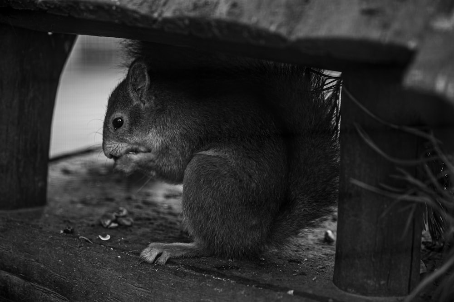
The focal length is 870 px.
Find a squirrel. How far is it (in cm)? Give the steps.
Position in the image: (228, 146)
Edge pixels: (122, 81), (331, 210)
Size in the image = √((331 − 122)² + (210 − 81)²) = 246 px
Physical size ≈ 18.9 cm
Depth = focal length × physical size ÷ size in the image = 870 × 18.9 ÷ 246 = 66.8 cm
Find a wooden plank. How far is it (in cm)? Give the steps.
Position in the image: (366, 210)
Edge pixels: (377, 70), (377, 295)
Size in the image = 295 − 70 = 225 px
Physical size ≈ 14.6 cm
Depth = focal length × physical size ÷ size in the image = 870 × 14.6 ÷ 225 = 56.5 cm
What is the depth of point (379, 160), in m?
0.56
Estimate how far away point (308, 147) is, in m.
0.65
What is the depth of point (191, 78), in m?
0.72
